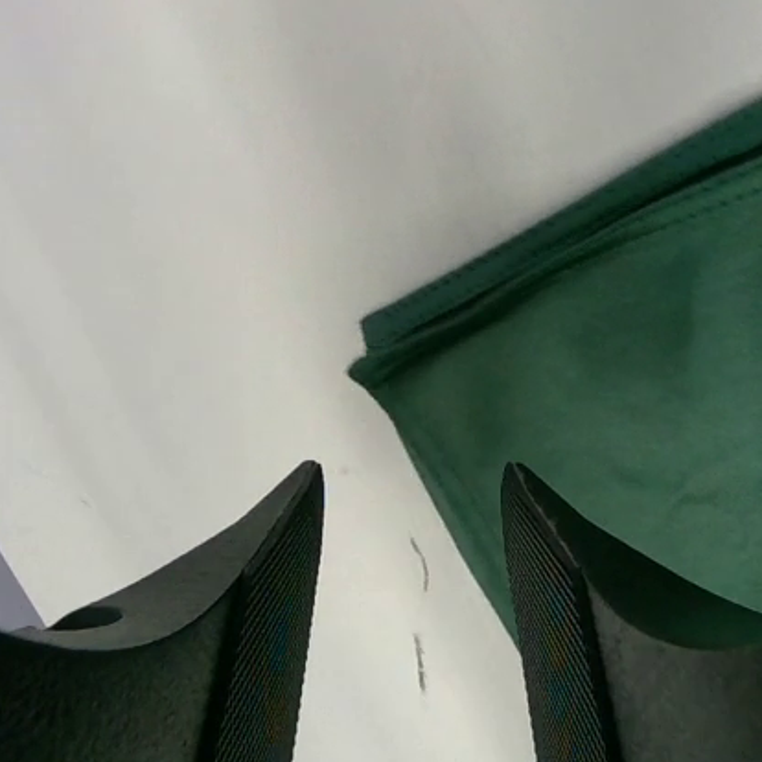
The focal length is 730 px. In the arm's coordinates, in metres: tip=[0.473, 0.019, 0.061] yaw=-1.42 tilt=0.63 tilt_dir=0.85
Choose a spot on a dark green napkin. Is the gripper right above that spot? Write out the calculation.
Dark green napkin: pixel (746, 352)
Spot straight below the gripper: (488, 399)
Offset right in the image ≈ 0.059 m
Offset up in the image ≈ 0.022 m
Image right, in the arm's axes = (cos(yaw), sin(yaw)) = (cos(-1.42), sin(-1.42)) = (0.150, -0.989)
Image up, in the arm's axes = (-sin(yaw), cos(yaw)) = (0.989, 0.150)
Move = offset right · image right + offset up · image up = 0.059 · (0.150, -0.989) + 0.022 · (0.989, 0.150) = (0.031, -0.055) m
Goal = tip + move = (0.473, 0.019) + (0.031, -0.055) = (0.504, -0.036) m
Distance to move = √(0.031² + (-0.055)²) = 0.063 m
Lined up (within 0.02 m)? 0.063 ≥ 0.02, so no
